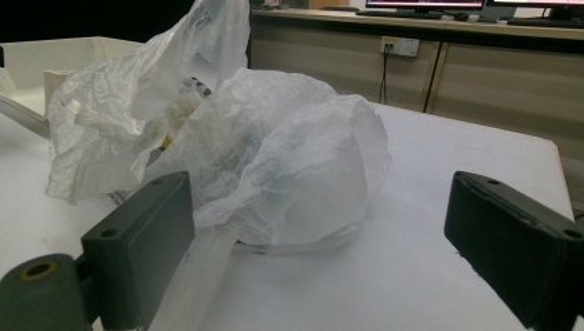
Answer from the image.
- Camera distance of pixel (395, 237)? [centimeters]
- Its depth is about 22.7 cm.
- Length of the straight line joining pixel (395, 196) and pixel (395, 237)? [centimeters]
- About 5.8 cm apart.
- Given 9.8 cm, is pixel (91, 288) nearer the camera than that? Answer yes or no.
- Yes.
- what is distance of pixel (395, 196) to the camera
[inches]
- Pixel (395, 196) sits about 10.9 in away.
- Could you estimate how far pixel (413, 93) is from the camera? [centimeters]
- About 148.9 cm from the camera.
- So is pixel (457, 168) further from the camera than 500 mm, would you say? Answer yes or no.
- No.
